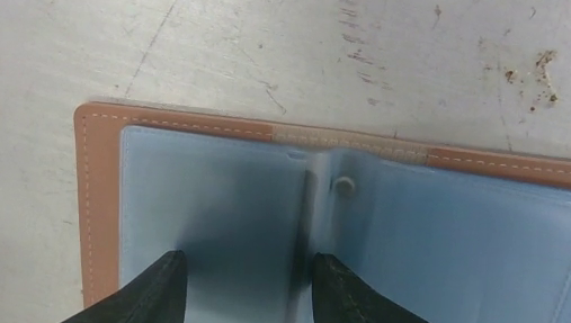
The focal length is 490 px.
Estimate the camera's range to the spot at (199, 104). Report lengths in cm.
Looks like 14.2 centimeters.
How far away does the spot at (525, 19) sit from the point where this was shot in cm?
Roughly 12.9 centimeters.
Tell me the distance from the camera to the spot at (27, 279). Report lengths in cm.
The depth is 16.5 centimeters.
